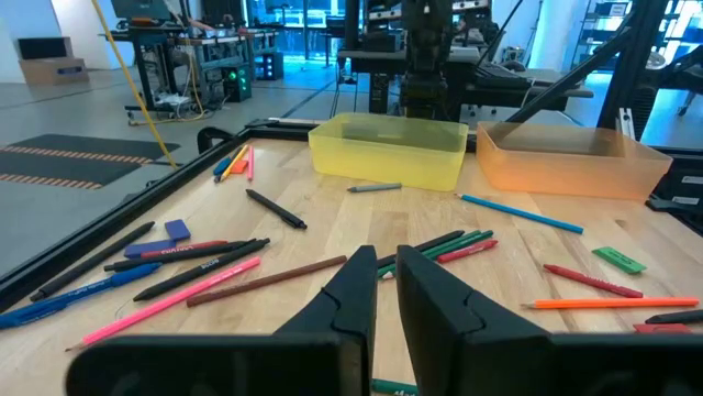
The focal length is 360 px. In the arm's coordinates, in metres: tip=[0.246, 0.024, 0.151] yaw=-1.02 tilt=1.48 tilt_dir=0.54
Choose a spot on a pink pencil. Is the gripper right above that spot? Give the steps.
Pink pencil: at (157, 307)
Spot straight below the gripper: below the picture
Gap right in the picture ≈ -0.181 m
Gap up in the picture ≈ 0.155 m
Picture right, in the arm's axes = (cos(yaw), sin(yaw)) = (cos(-1.02), sin(-1.02)) = (0.523, -0.852)
Picture up, in the arm's axes = (-sin(yaw), cos(yaw)) = (0.852, 0.523)
Move = gap right × picture right + gap up × picture up = -0.181 × (0.523, -0.852) + 0.155 × (0.852, 0.523) = (0.037, 0.235) m
New position = tip + move = (0.246, 0.024) + (0.037, 0.235) = (0.283, 0.259) m
Distance to move = √(0.037² + 0.235²) = 0.238 m
Lined up (within 0.02 m)? 0.238 ≥ 0.02, so no
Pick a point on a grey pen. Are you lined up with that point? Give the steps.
Grey pen: at (375, 187)
Spot straight below the gripper: below the picture
Gap right in the picture ≈ 0.026 m
Gap up in the picture ≈ 0.419 m
Picture right, in the arm's axes = (cos(yaw), sin(yaw)) = (cos(-1.02), sin(-1.02)) = (0.523, -0.852)
Picture up, in the arm's axes = (-sin(yaw), cos(yaw)) = (0.852, 0.523)
Move = gap right × picture right + gap up × picture up = 0.026 × (0.523, -0.852) + 0.419 × (0.852, 0.523) = (0.371, 0.197) m
New position = tip + move = (0.246, 0.024) + (0.371, 0.197) = (0.617, 0.221) m
Distance to move = √(0.371² + 0.197²) = 0.420 m
Lined up (within 0.02 m)? 0.420 ≥ 0.02, so no
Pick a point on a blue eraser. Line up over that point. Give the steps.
Blue eraser: at (177, 229)
Spot straight below the gripper: below the picture
Gap right in the picture ≈ -0.219 m
Gap up in the picture ≈ 0.282 m
Picture right, in the arm's axes = (cos(yaw), sin(yaw)) = (cos(-1.02), sin(-1.02)) = (0.523, -0.852)
Picture up, in the arm's axes = (-sin(yaw), cos(yaw)) = (0.852, 0.523)
Move = gap right × picture right + gap up × picture up = -0.219 × (0.523, -0.852) + 0.282 × (0.852, 0.523) = (0.126, 0.334) m
New position = tip + move = (0.246, 0.024) + (0.126, 0.334) = (0.372, 0.358) m
Distance to move = √(0.126² + 0.334²) = 0.357 m
Lined up already (within 0.02 m)? 0.357 ≥ 0.02, so no
